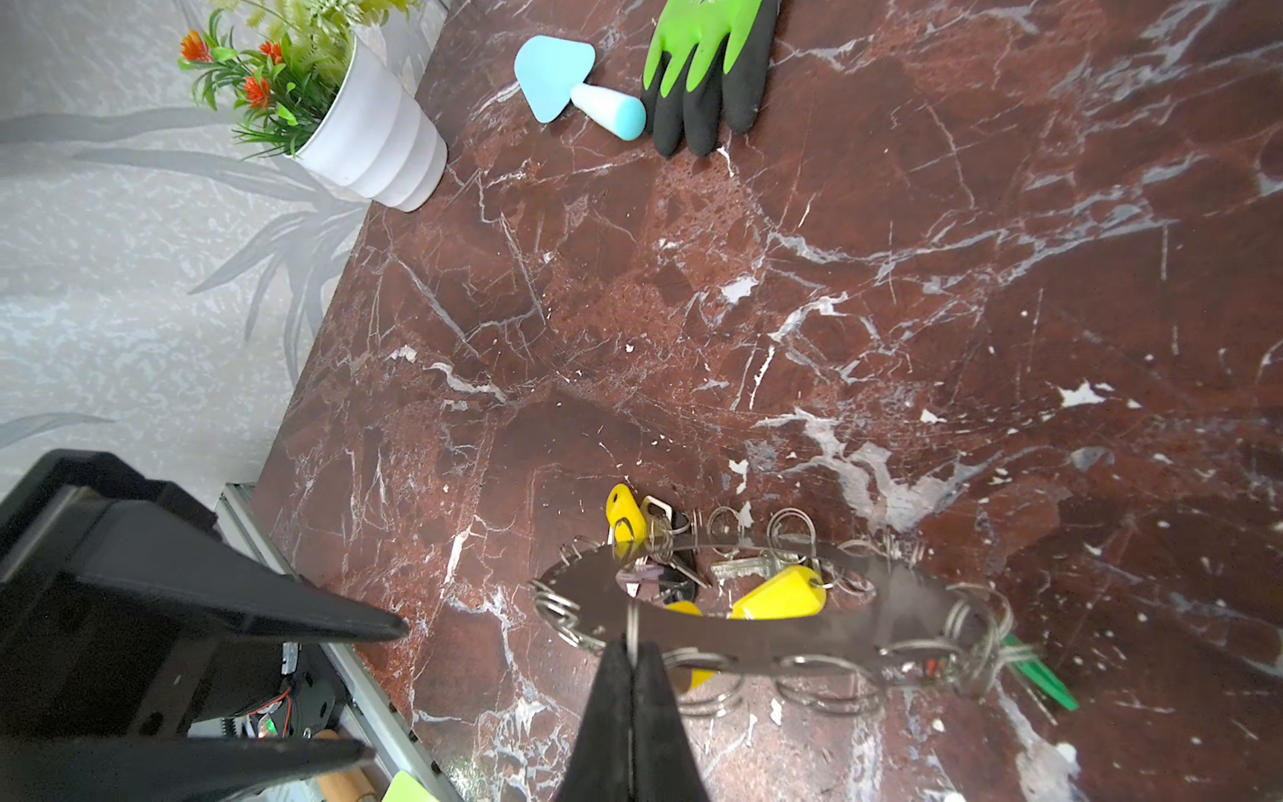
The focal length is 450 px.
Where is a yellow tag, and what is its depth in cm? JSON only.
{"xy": [790, 594], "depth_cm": 19.8}
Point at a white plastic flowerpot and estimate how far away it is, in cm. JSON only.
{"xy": [376, 146], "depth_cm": 44.1}
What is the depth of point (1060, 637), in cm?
16.4
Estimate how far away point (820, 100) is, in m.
0.27
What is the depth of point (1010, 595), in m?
0.17
